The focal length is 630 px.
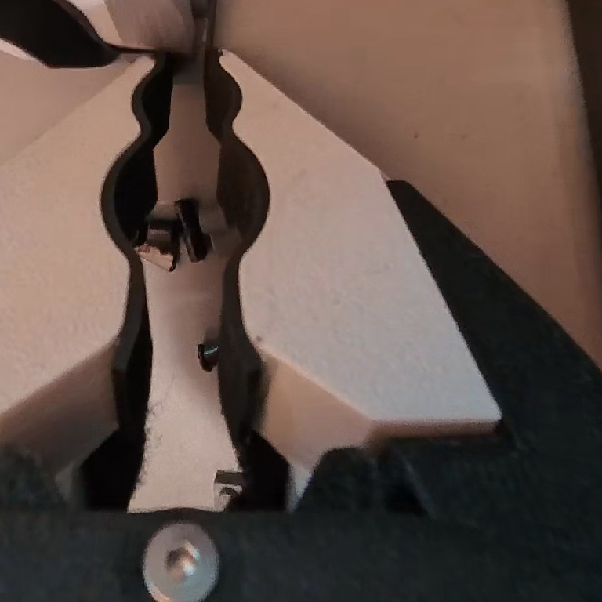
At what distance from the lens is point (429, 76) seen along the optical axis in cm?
14.6

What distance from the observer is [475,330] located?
8.1 cm

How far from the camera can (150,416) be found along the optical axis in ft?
0.627

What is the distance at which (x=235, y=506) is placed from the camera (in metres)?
0.200

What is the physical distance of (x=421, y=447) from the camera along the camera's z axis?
0.071 metres

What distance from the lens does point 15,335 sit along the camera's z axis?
7.1 cm

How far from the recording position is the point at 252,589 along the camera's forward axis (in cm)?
5.6
